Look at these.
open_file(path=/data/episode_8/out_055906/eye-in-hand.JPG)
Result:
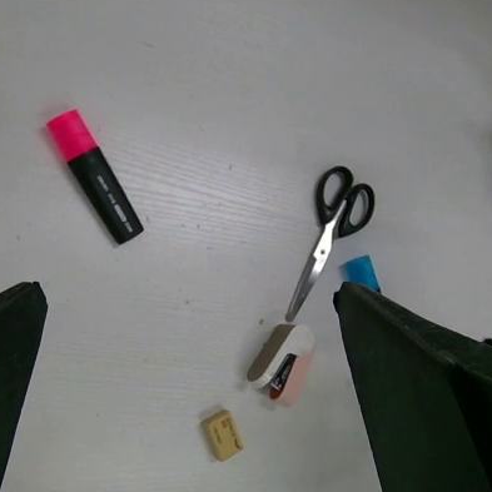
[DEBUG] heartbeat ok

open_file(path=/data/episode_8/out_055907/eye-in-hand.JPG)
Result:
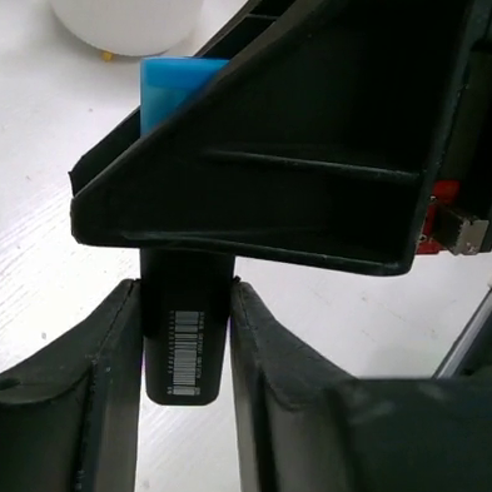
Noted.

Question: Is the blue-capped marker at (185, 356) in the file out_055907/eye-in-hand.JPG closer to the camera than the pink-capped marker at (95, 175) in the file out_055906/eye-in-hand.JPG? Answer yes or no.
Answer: Yes.

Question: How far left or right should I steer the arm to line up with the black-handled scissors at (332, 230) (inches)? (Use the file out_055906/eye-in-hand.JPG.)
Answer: 4.7 in to the right.

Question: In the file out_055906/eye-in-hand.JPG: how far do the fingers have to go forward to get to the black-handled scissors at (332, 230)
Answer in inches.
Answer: 8.3 in.

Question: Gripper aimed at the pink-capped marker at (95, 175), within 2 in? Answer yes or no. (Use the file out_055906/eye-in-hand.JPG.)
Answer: No.

